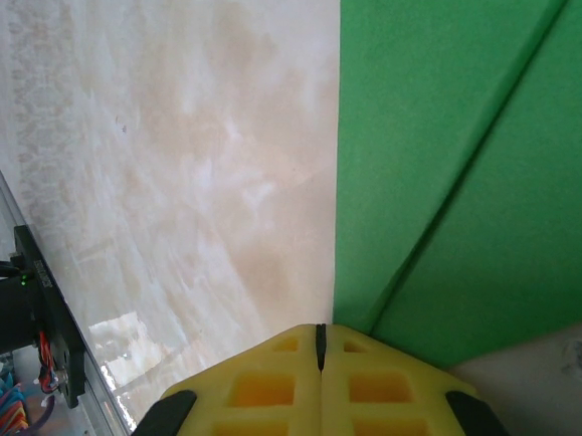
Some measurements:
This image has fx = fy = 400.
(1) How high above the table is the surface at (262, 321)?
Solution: 0.0 cm
